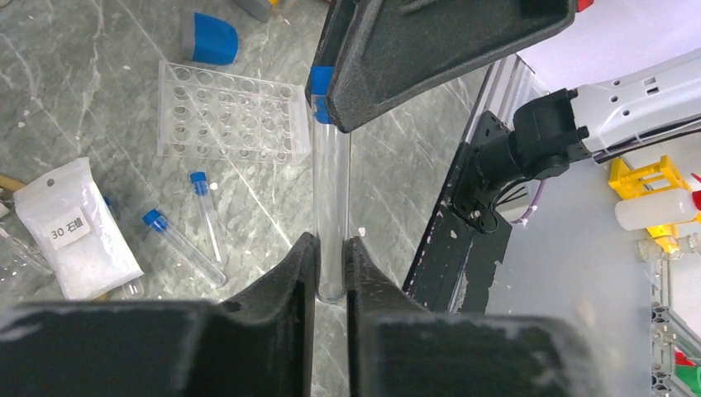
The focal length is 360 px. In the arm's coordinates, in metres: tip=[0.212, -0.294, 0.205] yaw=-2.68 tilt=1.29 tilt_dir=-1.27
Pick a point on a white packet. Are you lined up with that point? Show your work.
White packet: at (62, 210)
Going straight down, the gripper lands at: (235, 290)
Error right in the picture ~ -0.131 m
Error up in the picture ~ 0.043 m
Picture right, in the arm's axes = (cos(yaw), sin(yaw)) = (cos(-2.68), sin(-2.68)) = (-0.895, -0.445)
Picture up, in the arm's axes = (-sin(yaw), cos(yaw)) = (0.445, -0.895)
Move = error right * picture right + error up * picture up = -0.131 * (-0.895, -0.445) + 0.043 * (0.445, -0.895) = (0.136, 0.020) m
New position = tip + move = (0.212, -0.294) + (0.136, 0.020) = (0.348, -0.274) m
Length of the move = sqrt(0.136**2 + 0.020**2) = 0.137 m
Lined up (within 0.02 m)? 0.137 >= 0.02, so no
